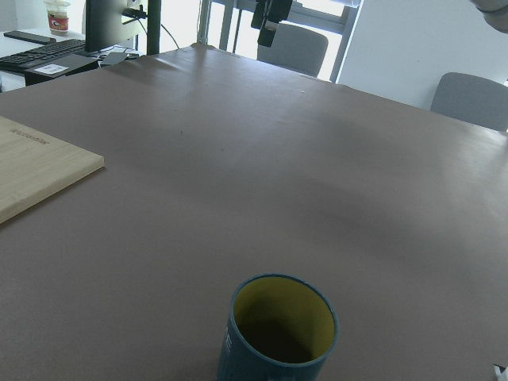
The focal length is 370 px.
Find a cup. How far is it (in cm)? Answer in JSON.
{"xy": [281, 335], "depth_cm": 32.6}
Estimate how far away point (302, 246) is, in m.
0.501
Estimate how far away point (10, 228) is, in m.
0.421
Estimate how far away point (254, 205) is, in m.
0.565
